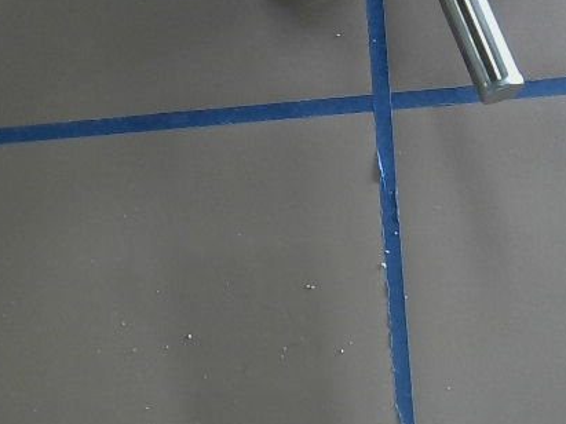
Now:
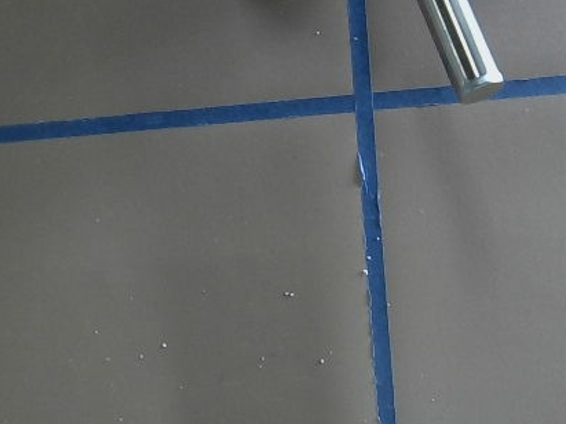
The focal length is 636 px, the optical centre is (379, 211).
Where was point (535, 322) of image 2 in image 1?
[547, 313]
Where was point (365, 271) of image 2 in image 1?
[383, 265]
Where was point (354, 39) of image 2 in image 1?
[373, 41]
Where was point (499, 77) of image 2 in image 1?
[520, 79]
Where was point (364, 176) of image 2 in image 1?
[382, 173]
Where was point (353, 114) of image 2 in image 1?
[371, 114]
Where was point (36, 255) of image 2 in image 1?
[65, 249]
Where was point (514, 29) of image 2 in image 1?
[527, 32]
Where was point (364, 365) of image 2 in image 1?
[382, 355]
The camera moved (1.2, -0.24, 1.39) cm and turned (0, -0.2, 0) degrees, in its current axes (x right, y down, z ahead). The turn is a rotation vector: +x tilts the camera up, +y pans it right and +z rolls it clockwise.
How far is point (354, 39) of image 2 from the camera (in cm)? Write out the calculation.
Same point in image 1: (373, 41)
Lens distortion: small
Without the rotation = (373, 41) rotated by (0, 0.2, 0) degrees = (375, 41)
Shift in x = 375 - 354 = 21 px
Pixels from centre = 375 - 379 = -4 px
Depth = (focal length * move right - pixels from centre * move ahead) / shift = (636 * 1.2 - (-4) * 1.39) / 21 = (763.2 - (-5.56)) / 21 = 768.76 / 21 = 36.6 cm
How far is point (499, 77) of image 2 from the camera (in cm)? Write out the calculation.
Same point in image 1: (520, 79)
Lens distortion: small
Without the rotation = (520, 79) rotated by (0, 0.2, 0) degrees = (522, 79)
Shift in x = 522 - 499 = 23 px
Pixels from centre = 522 - 379 = 143 px
Depth = (focal length * move right - pixels from centre * move ahead) / shift = (636 * 1.2 - 143 * 1.39) / 23 = (763.2 - 198.77) / 23 = 564.43 / 23 = 24.5 cm
